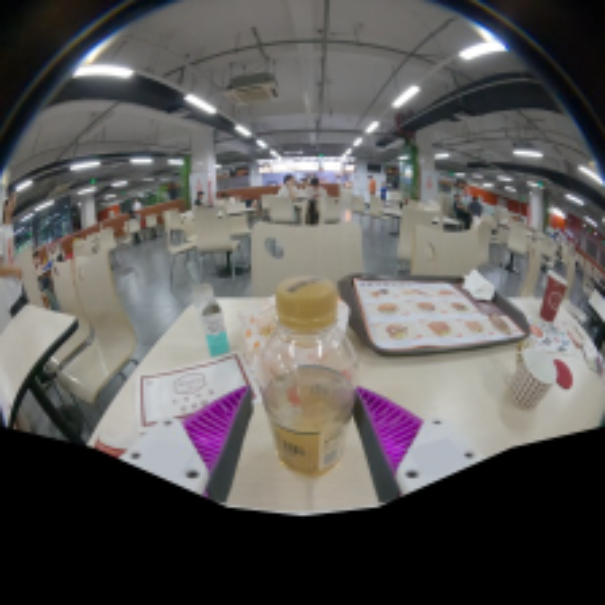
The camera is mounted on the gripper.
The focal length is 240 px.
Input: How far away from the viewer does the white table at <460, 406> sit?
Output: 0.23 m.
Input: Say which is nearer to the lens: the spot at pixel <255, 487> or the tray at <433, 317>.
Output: The spot at pixel <255, 487>.
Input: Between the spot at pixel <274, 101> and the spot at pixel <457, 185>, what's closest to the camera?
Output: The spot at pixel <274, 101>.
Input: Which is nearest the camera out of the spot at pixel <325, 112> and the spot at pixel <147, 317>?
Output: The spot at pixel <147, 317>.
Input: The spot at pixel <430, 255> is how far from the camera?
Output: 0.68 m.
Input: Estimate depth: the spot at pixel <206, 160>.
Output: 5.23 m.
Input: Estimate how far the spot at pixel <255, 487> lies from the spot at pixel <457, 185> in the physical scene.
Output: 8.03 m.
